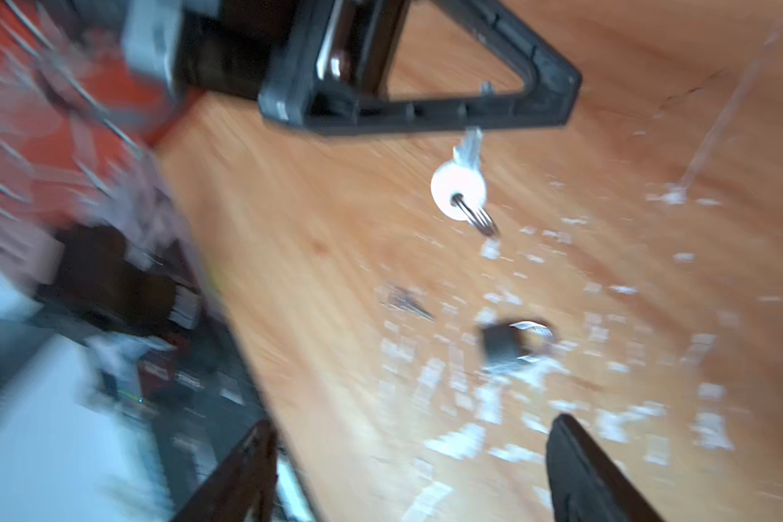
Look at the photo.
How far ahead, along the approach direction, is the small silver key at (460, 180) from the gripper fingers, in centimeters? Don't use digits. six centimetres
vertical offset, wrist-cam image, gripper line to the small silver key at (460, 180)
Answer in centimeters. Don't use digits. up by three centimetres
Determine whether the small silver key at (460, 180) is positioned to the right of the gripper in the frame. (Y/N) Y
